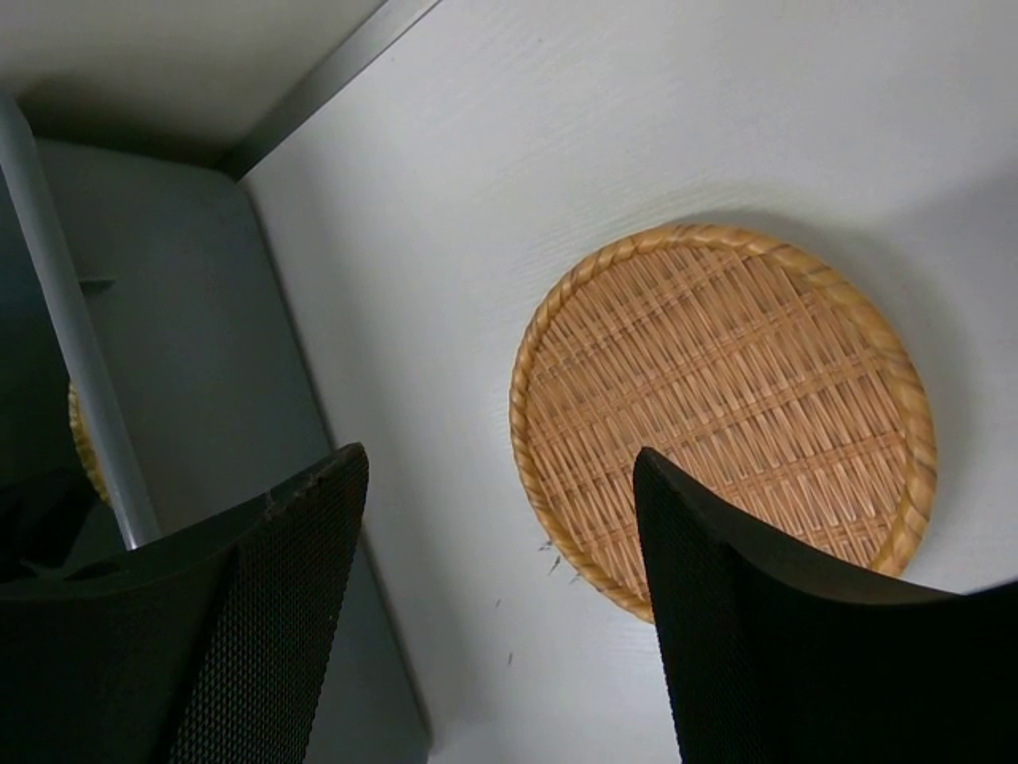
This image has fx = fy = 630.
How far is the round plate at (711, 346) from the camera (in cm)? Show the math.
True size ≈ 17.4 cm
Opposite edges: (514, 450), (917, 375)
Size in pixels = √((917 - 514)² + (450 - 375)²) = 410 px
Distance = focal length × true size / size in pixels = 630 × 17.4 / 410 = 26.7 cm
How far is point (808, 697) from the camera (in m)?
0.06
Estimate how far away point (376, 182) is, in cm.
35.6
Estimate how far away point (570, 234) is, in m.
0.29
